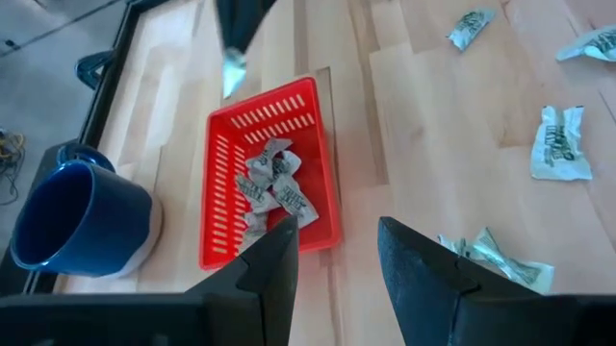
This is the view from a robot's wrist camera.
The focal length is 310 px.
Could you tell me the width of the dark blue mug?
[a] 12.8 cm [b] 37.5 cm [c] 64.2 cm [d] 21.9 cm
a
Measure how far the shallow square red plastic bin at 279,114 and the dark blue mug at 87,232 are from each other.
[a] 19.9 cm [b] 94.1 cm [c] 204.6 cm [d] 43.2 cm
a
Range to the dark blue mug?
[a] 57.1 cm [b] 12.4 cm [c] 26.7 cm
c
